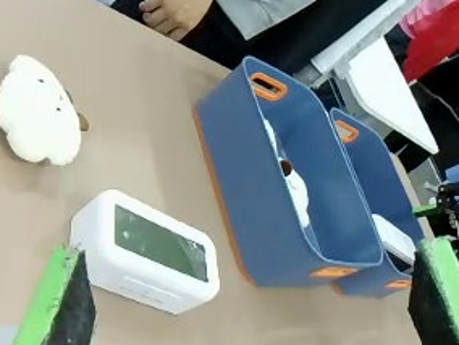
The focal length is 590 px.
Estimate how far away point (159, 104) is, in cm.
69.2
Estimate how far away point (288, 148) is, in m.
0.880
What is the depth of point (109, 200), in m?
0.469
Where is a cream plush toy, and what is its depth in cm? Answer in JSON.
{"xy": [34, 109], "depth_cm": 46.4}
